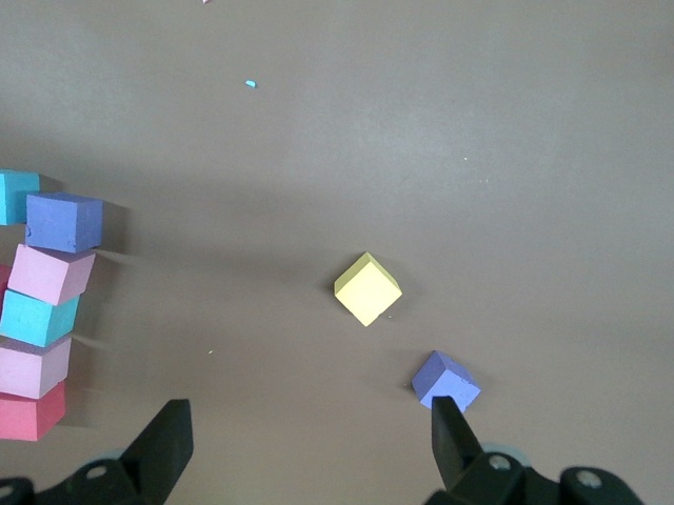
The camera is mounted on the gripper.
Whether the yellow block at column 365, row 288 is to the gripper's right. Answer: Yes
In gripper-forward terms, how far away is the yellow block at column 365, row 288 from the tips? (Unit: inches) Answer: 13.3 inches
